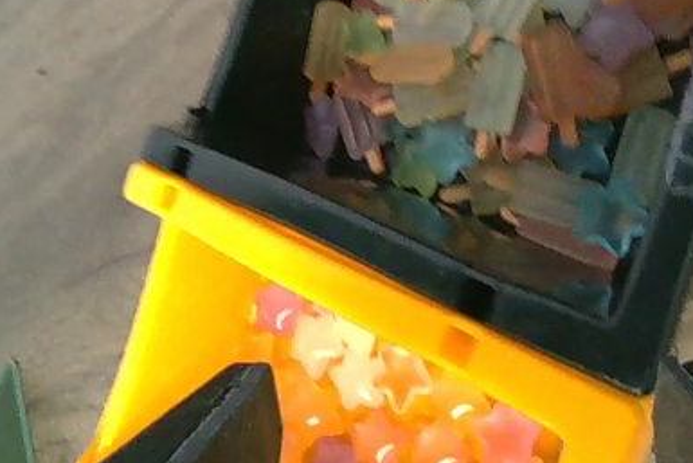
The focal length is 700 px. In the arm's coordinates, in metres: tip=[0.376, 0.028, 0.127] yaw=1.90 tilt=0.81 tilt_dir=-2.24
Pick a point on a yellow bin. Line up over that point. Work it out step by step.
Yellow bin: pixel (611, 429)
Spot straight below the gripper: (557, 381)
Offset right in the picture ≈ 0.009 m
Offset up in the picture ≈ -0.007 m
Picture right, in the arm's axes = (cos(yaw), sin(yaw)) = (cos(1.90), sin(1.90)) = (-0.323, 0.946)
Picture up, in the arm's axes = (-sin(yaw), cos(yaw)) = (-0.946, -0.323)
Move = offset right · picture right + offset up · picture up = 0.009 · (-0.323, 0.946) + (-0.007) · (-0.946, -0.323) = (0.004, 0.011) m
Target = tip + move = (0.376, 0.028) + (0.004, 0.011) = (0.380, 0.039) m
Distance to move = √(0.004² + 0.011²) = 0.012 m
Already lined up (within 0.02 m)? 0.012 < 0.02, so yes
